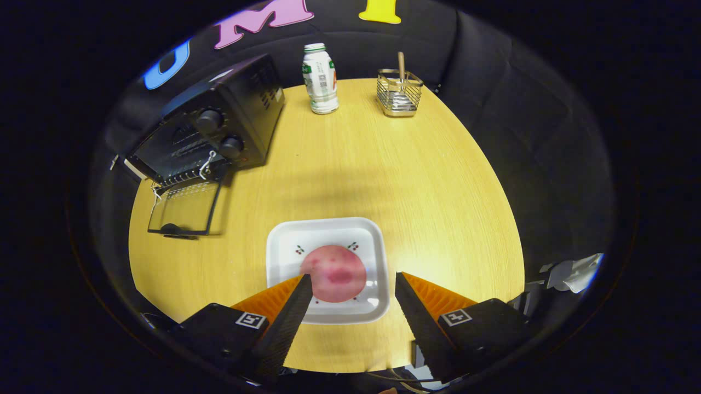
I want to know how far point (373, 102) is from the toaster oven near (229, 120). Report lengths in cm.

31.9 centimetres

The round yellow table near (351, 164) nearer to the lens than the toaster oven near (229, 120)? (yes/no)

No

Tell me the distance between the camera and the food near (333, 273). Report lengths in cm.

20.7 centimetres

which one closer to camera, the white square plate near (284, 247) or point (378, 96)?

The white square plate near (284, 247)

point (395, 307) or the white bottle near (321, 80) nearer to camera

Point (395, 307)

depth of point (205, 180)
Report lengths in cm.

27.1 centimetres

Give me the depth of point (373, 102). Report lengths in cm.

35.8 centimetres

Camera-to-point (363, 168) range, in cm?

27.2 centimetres

